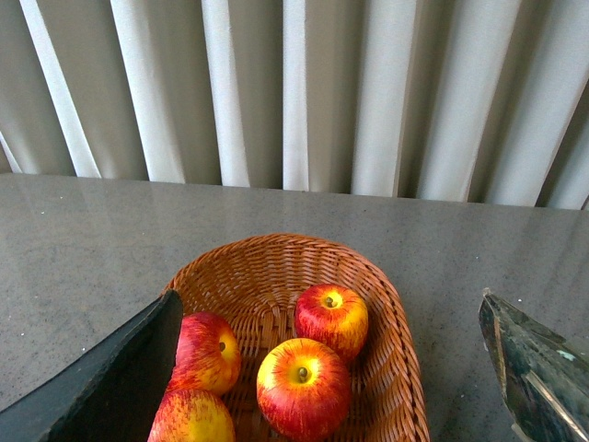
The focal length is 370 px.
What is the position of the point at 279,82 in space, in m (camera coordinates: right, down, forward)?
(-0.024, -0.244, 0.622)

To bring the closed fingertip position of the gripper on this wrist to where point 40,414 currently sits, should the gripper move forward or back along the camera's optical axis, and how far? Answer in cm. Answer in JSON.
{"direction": "back", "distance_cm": 4.3}

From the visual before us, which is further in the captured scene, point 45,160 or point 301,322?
point 45,160

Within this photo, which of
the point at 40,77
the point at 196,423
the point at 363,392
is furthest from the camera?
the point at 40,77

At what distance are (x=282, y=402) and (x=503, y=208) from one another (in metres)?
0.570

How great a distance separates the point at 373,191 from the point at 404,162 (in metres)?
0.076

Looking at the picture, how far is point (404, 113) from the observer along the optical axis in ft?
1.939

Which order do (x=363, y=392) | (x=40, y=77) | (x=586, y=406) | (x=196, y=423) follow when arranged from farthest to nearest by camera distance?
(x=40, y=77) > (x=363, y=392) > (x=196, y=423) > (x=586, y=406)

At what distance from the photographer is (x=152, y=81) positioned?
1.951 ft

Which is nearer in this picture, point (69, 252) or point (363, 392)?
point (363, 392)

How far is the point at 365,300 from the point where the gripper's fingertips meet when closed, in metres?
0.285

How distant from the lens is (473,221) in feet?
2.007

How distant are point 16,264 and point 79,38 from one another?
0.370m

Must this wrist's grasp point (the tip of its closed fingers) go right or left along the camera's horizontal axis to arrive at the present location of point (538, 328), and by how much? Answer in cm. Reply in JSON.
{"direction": "right", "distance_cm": 4.6}

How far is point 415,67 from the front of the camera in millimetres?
567

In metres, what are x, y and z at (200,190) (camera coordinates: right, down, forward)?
(-0.178, -0.069, 0.702)

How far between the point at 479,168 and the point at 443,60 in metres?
0.204

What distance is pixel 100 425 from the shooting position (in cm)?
6.6

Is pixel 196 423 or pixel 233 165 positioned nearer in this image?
pixel 196 423

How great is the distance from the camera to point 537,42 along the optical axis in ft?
1.801

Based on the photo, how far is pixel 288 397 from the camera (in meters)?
0.259

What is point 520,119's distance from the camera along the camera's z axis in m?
0.605

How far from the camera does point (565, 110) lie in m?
0.559

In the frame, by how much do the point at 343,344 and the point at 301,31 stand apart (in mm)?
427

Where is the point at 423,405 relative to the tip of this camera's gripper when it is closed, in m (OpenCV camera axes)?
(0.082, 0.103, 0.152)

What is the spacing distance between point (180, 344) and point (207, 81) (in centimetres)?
50.0

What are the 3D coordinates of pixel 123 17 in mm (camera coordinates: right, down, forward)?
(-254, -313, 544)
